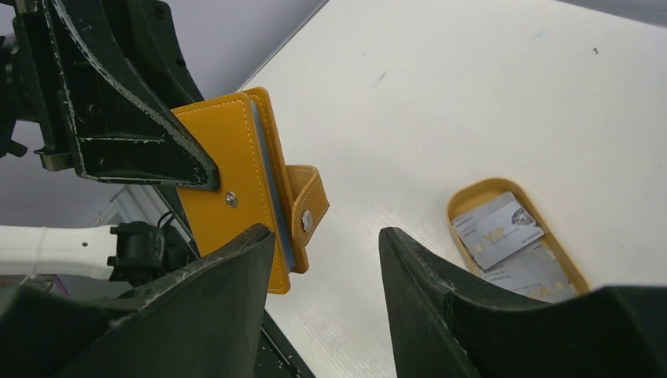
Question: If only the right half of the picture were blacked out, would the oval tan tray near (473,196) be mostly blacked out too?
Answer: yes

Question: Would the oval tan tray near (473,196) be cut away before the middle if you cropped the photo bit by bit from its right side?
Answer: yes

